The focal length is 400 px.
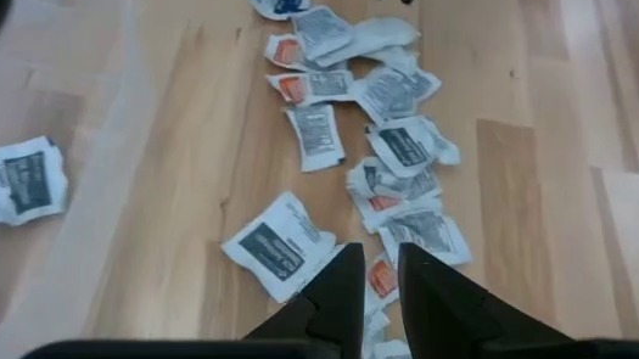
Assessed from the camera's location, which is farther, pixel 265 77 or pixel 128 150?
pixel 265 77

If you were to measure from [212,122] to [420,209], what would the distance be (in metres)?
0.147

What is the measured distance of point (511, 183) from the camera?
0.881 feet

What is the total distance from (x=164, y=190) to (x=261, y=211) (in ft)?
0.192

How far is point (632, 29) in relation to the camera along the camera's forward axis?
34.6cm

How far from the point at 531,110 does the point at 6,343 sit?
360mm

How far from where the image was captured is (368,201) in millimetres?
249

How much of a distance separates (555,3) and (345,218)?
0.291m

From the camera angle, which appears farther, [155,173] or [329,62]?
[329,62]

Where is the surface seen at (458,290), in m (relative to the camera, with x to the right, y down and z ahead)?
(0.027, 0.021, 0.074)

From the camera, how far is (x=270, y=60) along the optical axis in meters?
0.289

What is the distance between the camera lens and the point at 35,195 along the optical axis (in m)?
0.227

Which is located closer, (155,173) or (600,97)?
(155,173)

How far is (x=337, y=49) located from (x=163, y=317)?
0.208m

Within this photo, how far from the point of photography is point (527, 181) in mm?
270

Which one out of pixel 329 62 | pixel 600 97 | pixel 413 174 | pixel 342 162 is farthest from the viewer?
pixel 600 97

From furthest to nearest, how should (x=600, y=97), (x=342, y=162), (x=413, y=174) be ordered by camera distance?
1. (x=600, y=97)
2. (x=342, y=162)
3. (x=413, y=174)

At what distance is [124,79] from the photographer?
272 mm

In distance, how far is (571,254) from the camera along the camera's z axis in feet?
0.821

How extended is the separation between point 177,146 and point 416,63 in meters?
0.184

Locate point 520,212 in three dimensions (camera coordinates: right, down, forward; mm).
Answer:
(138, 22, 260)

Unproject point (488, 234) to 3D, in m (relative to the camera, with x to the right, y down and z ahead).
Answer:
(0.112, 0.036, 0.251)

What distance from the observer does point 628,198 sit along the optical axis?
272 millimetres
